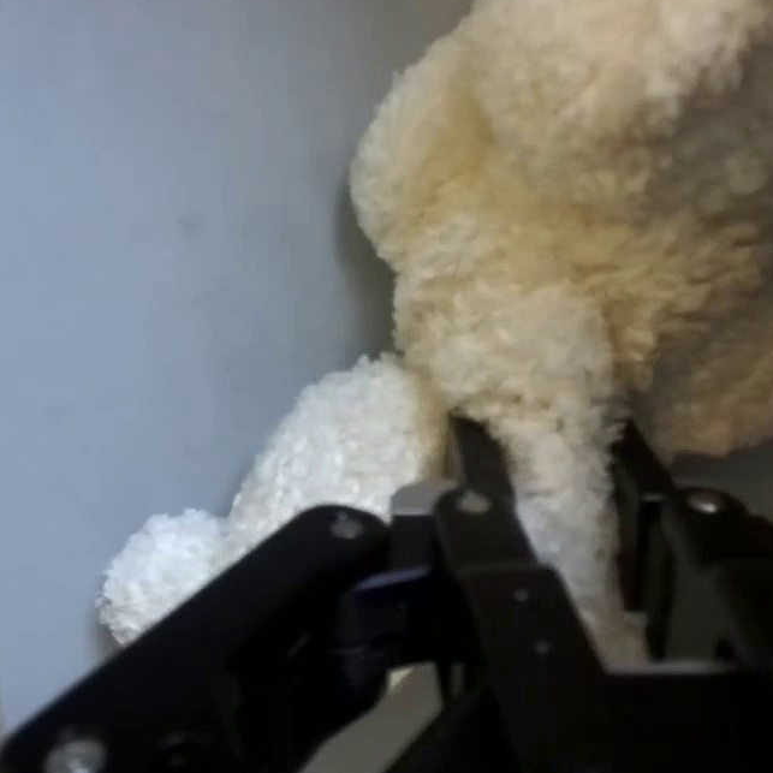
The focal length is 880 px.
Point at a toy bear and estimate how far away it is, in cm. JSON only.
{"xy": [642, 201], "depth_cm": 14.5}
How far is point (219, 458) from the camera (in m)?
0.205
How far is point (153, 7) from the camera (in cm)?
19.5
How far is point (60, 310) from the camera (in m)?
0.202
